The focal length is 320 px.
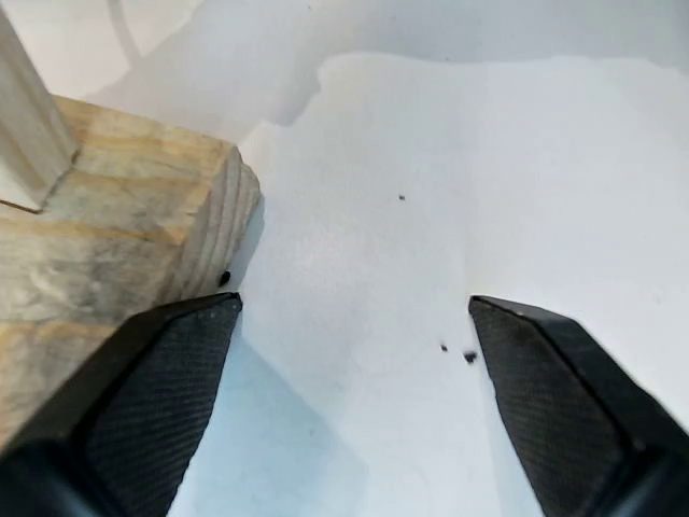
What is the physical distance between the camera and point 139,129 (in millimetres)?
97

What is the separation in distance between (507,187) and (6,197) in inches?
6.01

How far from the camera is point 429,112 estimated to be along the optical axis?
137 mm

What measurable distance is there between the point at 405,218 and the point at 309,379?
0.211 feet

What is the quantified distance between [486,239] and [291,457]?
3.63 inches

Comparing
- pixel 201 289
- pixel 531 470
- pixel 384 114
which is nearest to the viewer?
pixel 531 470

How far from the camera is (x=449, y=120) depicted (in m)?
0.136

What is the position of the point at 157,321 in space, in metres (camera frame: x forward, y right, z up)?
(0.065, -0.039, -0.008)

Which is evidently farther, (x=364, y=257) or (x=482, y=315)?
(x=364, y=257)

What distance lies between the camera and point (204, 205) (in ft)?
0.291

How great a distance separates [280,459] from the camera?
0.087 meters

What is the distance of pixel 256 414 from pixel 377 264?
0.192 ft

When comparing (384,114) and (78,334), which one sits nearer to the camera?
(78,334)

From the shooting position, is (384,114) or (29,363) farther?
(384,114)

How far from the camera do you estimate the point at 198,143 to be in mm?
96

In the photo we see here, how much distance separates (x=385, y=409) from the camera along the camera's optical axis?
3.65 inches

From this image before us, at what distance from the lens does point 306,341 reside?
10.0 cm

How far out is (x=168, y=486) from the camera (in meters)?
0.065

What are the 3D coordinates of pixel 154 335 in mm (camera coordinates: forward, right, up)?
(61, -37, -10)

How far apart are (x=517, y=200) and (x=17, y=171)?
14.8 cm

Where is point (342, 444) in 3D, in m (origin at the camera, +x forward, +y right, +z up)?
(0.089, -0.002, -0.044)

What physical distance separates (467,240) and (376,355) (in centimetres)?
5.2

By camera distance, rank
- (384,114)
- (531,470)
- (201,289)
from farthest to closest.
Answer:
(384,114) > (201,289) > (531,470)
